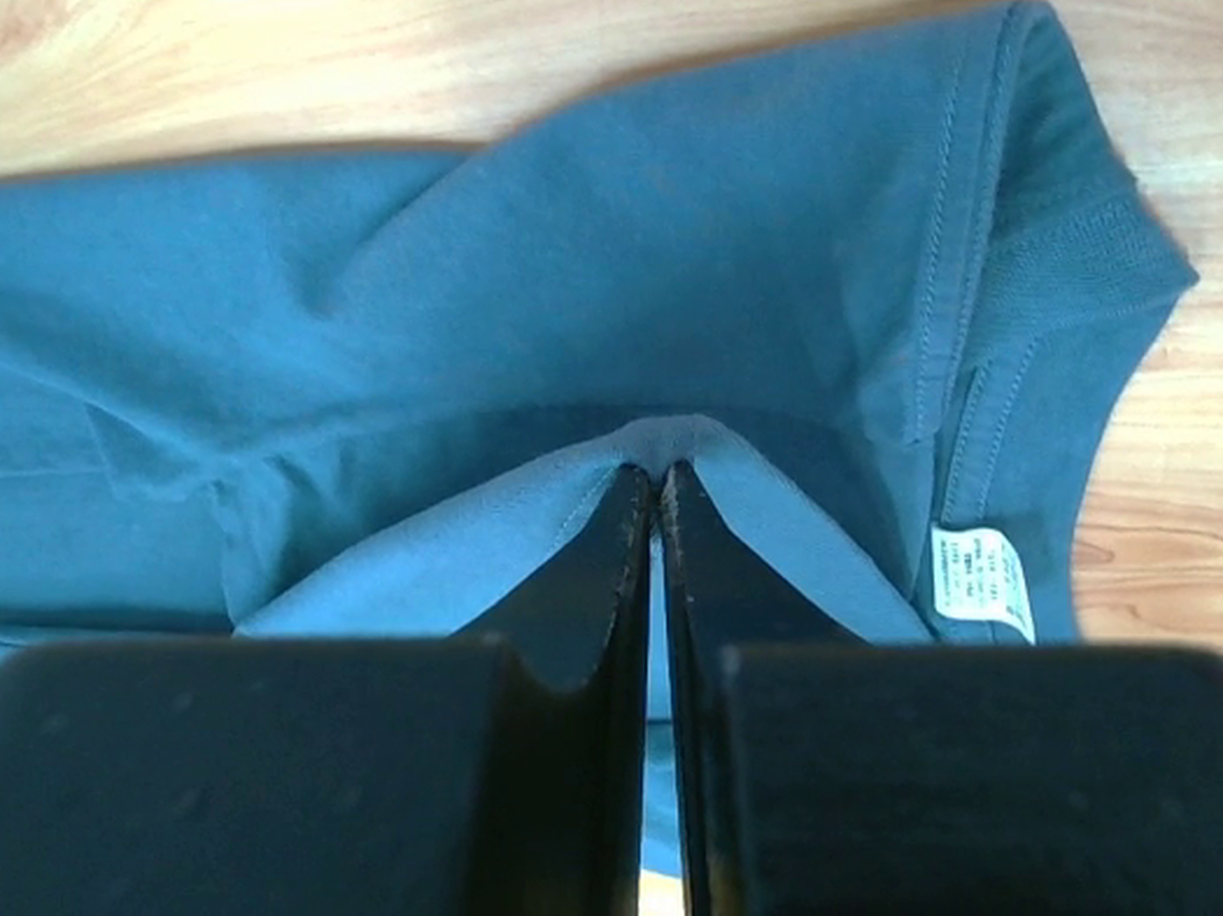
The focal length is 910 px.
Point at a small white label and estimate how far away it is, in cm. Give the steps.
Position in the image: (979, 567)
Endpoints: (934, 587), (1022, 583)
Span in the image = sqrt((1022 - 934)**2 + (587 - 583)**2) = 88 px
Actual span ~ 2.1 cm
Depth = focal length * actual span / span in the image = 910 * 2.1 / 88 = 21.7 cm
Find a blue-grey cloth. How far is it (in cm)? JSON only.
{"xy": [315, 392], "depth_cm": 24.5}
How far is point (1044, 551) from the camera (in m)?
0.221
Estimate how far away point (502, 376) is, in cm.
22.7
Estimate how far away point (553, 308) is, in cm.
21.4
